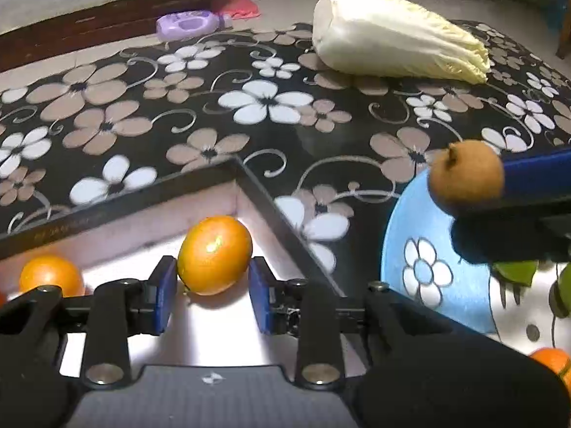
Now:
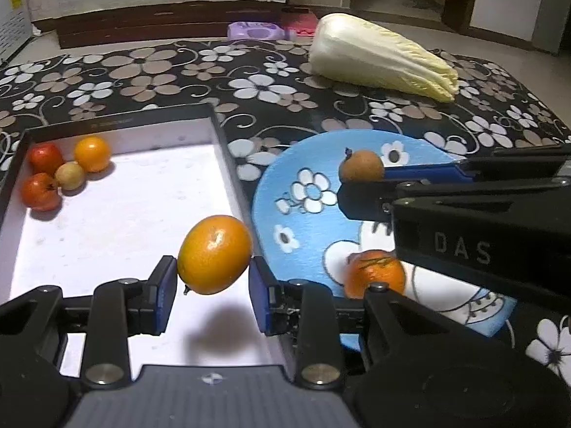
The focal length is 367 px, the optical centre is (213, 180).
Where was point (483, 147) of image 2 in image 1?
[535, 135]
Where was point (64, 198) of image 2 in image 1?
hidden
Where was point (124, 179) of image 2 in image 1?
hidden
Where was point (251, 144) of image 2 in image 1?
[299, 204]
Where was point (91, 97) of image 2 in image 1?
[21, 157]
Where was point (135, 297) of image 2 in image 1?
on the gripper
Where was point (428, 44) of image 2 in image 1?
hidden
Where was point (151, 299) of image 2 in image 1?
on the gripper
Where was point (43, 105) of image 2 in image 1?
out of view
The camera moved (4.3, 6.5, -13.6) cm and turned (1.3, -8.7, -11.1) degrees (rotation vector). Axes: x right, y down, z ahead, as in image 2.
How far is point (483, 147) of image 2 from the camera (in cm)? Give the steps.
Match in image 1: (535, 135)
Lens distortion: too large to triangulate
Depth ~ 33.9 cm
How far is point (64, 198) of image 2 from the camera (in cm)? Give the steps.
Match in image 1: hidden, so can't triangulate
Depth ~ 28.9 cm
